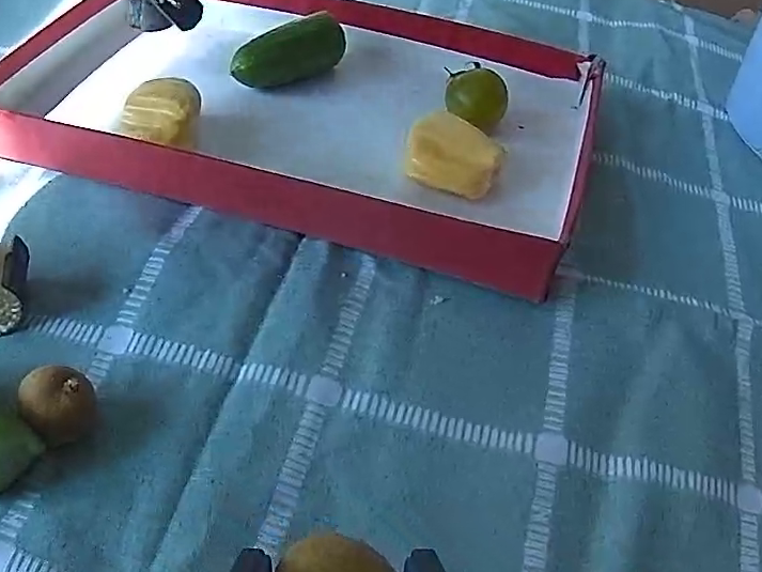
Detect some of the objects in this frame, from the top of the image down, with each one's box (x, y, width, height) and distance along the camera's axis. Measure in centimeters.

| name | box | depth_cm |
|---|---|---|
| green cucumber | [231, 12, 115, 78] | 42.5 |
| green tomato | [445, 63, 64, 69] | 40.6 |

